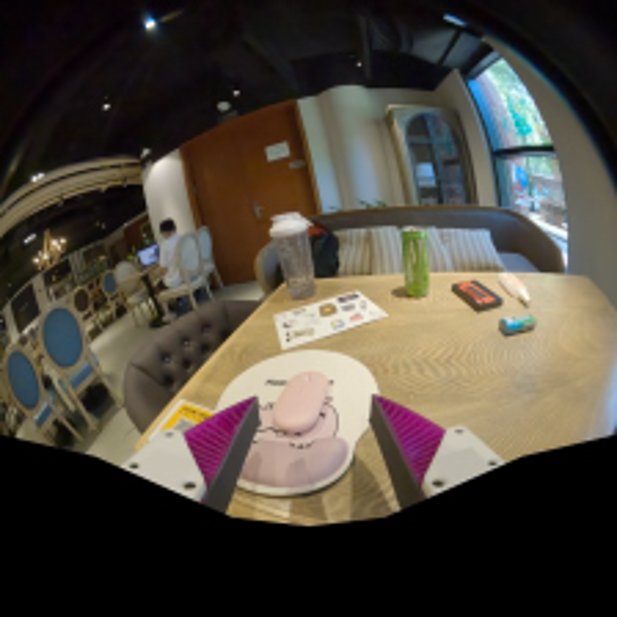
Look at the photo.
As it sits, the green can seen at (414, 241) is 0.145 m tall.
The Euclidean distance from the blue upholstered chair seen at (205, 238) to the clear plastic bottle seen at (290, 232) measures 2.916 m.
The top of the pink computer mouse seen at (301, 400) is 0.026 m above the table.
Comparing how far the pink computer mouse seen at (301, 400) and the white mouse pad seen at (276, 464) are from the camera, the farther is the pink computer mouse.
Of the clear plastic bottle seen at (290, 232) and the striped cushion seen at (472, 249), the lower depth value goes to the clear plastic bottle.
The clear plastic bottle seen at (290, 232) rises 0.203 m from the table.
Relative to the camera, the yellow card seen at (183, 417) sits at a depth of 0.315 m.
